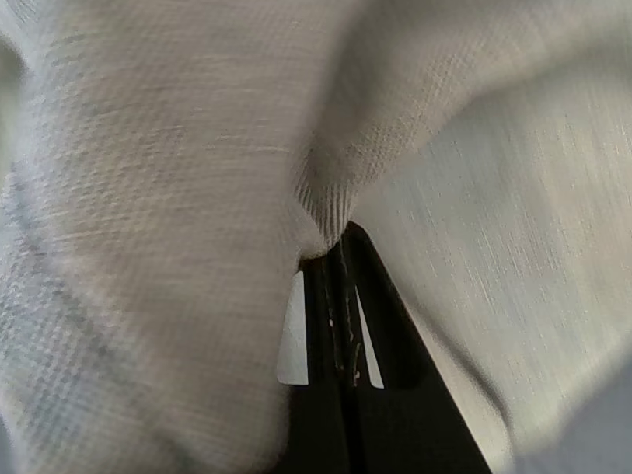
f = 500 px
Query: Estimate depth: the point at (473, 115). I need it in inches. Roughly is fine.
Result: I'd estimate 7 in.
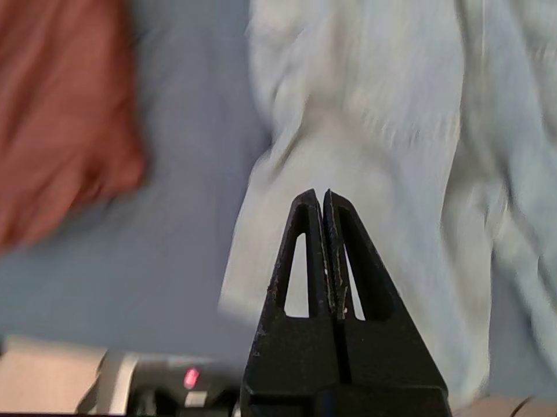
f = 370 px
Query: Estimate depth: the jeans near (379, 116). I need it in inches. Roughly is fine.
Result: I'd estimate 13 in.
